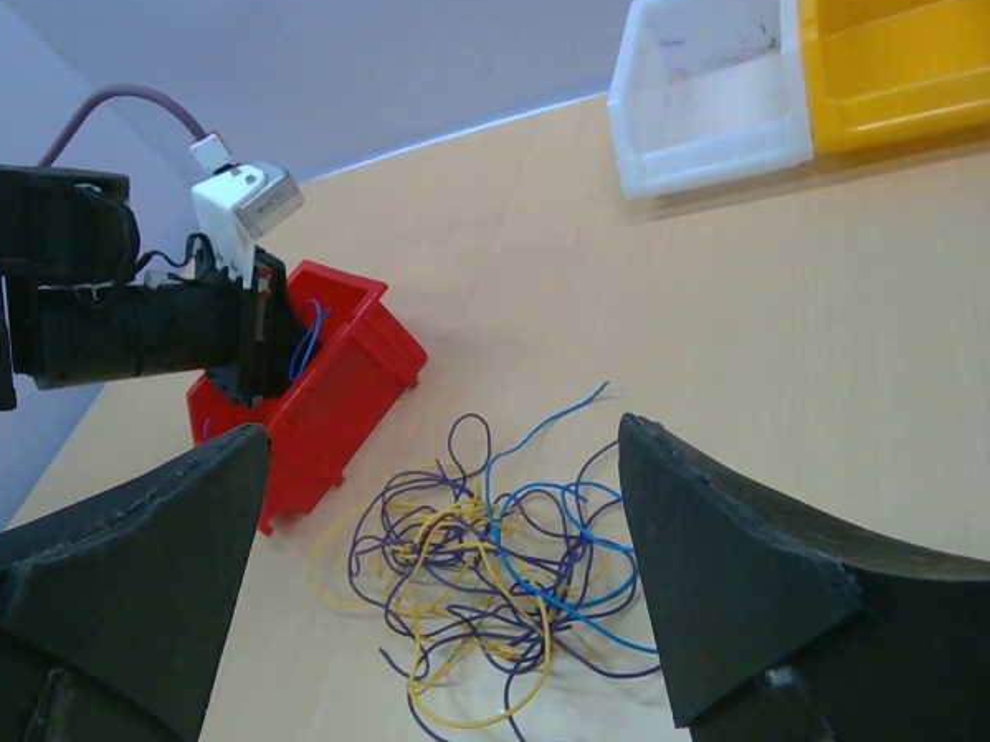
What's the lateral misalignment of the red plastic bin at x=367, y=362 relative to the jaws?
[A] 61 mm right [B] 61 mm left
[B]
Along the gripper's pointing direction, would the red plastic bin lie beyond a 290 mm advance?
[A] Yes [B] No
[B]
